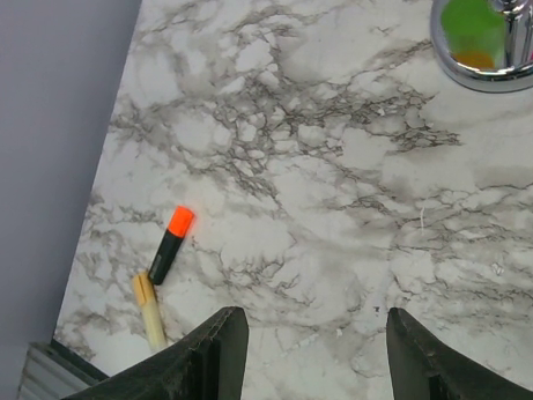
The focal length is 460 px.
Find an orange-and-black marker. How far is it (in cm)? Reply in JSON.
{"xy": [183, 216], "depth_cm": 56.3}
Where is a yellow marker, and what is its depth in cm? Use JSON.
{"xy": [141, 284], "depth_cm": 58.6}
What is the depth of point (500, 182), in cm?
38.6
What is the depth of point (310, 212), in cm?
48.2
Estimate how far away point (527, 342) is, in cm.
36.0
